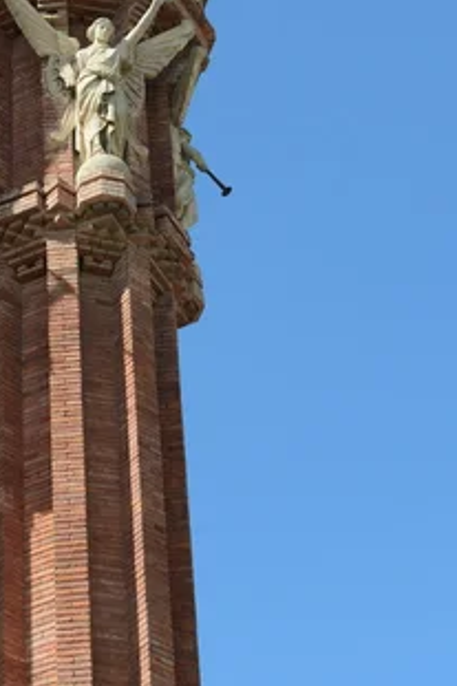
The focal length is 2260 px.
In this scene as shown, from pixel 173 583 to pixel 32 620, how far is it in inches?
54.1

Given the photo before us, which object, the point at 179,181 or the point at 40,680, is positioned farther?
the point at 179,181

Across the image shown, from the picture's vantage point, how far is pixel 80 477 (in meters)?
19.0

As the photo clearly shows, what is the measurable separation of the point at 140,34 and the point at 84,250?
114 inches

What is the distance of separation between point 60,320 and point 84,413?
108 centimetres

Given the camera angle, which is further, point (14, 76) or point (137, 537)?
point (14, 76)

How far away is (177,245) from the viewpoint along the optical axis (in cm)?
2170

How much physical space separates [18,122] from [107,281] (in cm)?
222

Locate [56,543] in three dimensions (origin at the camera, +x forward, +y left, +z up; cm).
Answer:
(1858, 141, -164)

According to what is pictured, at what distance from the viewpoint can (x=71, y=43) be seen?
22515mm

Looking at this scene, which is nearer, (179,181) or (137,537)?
(137,537)

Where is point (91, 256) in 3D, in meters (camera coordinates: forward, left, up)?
(20.96, 1.27, 0.80)

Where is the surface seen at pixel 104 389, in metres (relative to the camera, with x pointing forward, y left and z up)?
(19.95, 1.09, -0.41)

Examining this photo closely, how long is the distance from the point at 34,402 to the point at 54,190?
2.33m

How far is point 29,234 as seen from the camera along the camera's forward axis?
21.1 meters

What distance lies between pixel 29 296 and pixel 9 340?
0.51 m

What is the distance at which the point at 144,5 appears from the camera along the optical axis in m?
23.2

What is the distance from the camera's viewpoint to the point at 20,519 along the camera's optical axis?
19.1 m

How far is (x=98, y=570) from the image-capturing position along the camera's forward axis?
18496 mm

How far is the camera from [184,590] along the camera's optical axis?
19.1 m

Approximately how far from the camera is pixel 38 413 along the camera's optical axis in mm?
19723
